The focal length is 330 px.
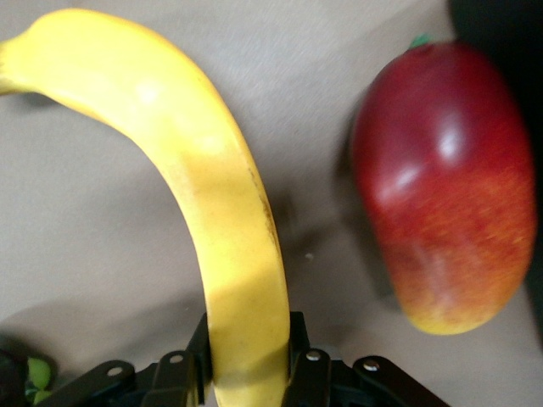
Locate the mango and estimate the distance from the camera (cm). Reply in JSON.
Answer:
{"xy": [445, 181], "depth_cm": 10.8}

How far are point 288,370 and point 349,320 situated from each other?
52 mm

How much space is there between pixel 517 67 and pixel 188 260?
0.167 meters

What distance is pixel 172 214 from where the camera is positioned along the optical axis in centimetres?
16.0

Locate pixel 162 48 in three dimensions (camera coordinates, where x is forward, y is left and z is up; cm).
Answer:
(11.5, 3.9, 5.6)

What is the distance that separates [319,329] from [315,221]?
61 mm

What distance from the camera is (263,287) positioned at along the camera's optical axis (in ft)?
0.434

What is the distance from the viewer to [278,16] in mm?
144

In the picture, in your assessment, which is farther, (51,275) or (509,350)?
(509,350)

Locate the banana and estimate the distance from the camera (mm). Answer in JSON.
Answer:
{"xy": [230, 220], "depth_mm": 125}

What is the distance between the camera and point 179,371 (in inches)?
4.27

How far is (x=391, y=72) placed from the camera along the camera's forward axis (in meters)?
0.120

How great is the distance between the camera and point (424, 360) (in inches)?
7.38

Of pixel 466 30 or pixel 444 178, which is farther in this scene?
pixel 466 30

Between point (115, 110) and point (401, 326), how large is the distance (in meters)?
0.175

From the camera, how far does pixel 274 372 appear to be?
0.140 meters

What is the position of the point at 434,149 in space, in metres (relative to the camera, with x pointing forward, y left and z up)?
(0.107, -0.052, 0.019)

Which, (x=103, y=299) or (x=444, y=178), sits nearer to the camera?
(x=444, y=178)

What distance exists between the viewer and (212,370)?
14.1 centimetres
